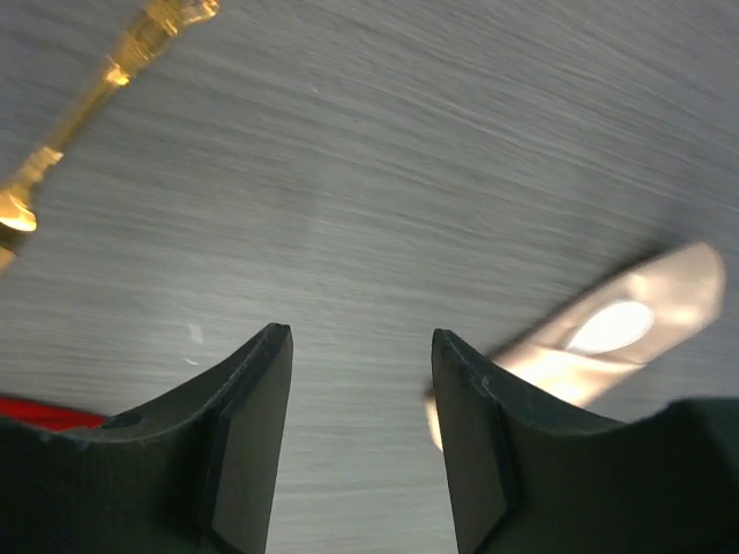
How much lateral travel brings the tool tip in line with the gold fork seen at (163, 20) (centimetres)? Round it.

9 cm left

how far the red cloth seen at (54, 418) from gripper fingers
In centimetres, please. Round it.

19 cm

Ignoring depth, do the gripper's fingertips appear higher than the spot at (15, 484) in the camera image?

yes

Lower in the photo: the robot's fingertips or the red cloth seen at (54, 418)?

the red cloth seen at (54, 418)

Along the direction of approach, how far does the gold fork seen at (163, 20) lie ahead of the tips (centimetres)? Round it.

14 cm

